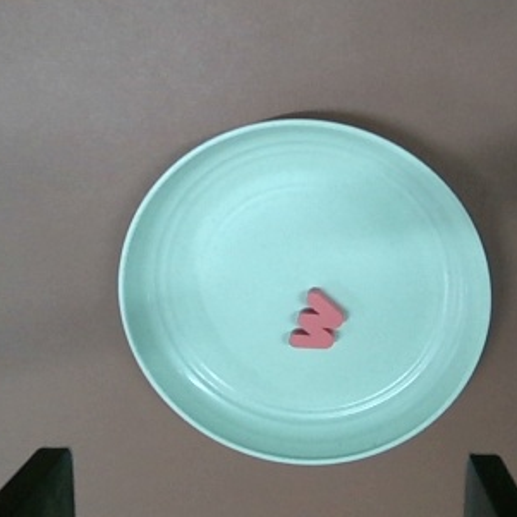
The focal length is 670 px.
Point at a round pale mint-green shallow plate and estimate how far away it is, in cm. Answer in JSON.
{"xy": [279, 210], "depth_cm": 36.1}
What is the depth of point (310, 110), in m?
0.351
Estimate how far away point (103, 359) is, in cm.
40.6
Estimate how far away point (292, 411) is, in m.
0.396
